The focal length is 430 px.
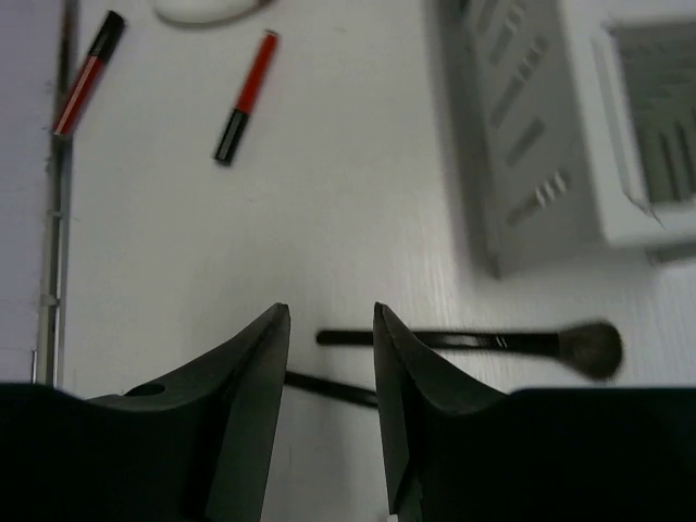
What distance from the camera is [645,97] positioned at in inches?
8.85

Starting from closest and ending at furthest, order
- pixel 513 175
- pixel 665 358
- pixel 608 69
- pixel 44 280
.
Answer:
pixel 608 69 < pixel 513 175 < pixel 665 358 < pixel 44 280

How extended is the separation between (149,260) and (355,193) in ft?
0.49

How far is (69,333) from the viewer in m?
0.29

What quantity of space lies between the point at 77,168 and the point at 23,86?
0.262ft

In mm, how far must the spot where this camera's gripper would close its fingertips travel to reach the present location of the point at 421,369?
63

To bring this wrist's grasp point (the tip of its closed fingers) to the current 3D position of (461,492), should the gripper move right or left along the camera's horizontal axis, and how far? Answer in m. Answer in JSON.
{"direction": "right", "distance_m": 0.020}

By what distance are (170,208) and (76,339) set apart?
0.363 ft

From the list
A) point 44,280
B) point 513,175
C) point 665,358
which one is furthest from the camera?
point 44,280

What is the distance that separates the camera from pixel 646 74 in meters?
0.20

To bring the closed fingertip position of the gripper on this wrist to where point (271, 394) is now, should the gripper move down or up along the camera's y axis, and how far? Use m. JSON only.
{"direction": "down", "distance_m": 0.019}

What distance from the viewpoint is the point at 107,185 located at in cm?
30.7

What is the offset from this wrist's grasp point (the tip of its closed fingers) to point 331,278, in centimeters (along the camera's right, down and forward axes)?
(-0.5, -0.9, 13.7)

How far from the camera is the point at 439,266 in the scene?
0.931 ft

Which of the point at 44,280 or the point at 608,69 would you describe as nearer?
the point at 608,69

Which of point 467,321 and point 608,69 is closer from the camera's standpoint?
point 608,69

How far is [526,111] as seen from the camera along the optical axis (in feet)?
0.68

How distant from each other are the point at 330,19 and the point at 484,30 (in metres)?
0.12

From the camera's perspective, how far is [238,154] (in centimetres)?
30.4

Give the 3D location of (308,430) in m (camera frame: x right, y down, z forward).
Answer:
(-0.026, 0.105, 0.273)

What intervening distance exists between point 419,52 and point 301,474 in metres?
0.30

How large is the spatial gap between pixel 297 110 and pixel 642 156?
0.23 meters

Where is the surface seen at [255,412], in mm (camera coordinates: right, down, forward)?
(-22, 34, 99)

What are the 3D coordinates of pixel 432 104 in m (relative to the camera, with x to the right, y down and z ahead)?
(0.060, -0.115, 0.301)

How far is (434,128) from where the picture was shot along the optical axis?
0.30 metres

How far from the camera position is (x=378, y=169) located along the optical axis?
0.972 ft
